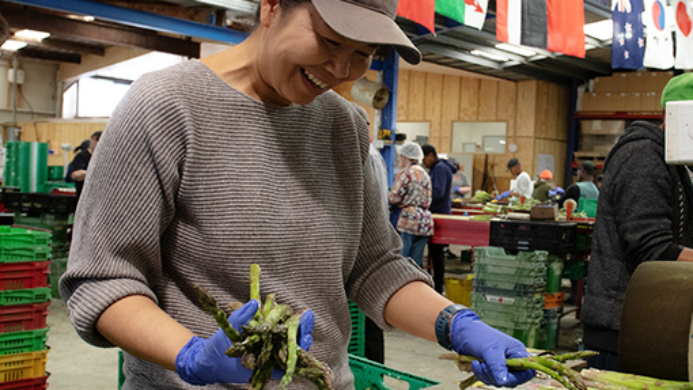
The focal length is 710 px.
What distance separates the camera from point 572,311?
887cm

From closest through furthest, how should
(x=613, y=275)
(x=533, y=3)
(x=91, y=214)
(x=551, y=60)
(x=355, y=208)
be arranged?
(x=91, y=214) → (x=355, y=208) → (x=613, y=275) → (x=533, y=3) → (x=551, y=60)

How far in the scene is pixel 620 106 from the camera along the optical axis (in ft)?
55.3

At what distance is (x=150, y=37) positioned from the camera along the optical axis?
13.6 metres

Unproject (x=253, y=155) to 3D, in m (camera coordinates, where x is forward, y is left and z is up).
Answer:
(1.65, 0.21, 0.09)

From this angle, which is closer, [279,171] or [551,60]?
[279,171]

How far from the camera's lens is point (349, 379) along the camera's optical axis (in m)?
1.85

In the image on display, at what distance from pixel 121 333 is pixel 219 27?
9917mm

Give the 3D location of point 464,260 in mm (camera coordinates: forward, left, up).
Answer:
(13123, -2203, -1222)

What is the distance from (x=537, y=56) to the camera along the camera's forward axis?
47.4 ft

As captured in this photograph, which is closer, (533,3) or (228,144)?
(228,144)

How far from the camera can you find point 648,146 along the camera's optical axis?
9.49 ft

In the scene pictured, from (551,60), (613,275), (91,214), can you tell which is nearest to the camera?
(91,214)

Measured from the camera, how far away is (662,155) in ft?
9.39

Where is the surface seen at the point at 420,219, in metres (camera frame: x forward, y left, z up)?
(7.65, -0.81, -0.27)

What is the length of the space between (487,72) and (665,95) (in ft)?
47.0

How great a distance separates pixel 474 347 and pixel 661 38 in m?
8.43

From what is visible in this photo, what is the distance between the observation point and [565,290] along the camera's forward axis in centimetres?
1055

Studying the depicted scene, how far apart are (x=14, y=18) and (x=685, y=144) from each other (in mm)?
12222

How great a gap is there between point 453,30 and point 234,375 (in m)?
11.2

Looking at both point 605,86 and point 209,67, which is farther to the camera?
point 605,86

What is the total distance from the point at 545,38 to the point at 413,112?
439 inches

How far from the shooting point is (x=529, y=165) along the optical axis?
16.8 meters
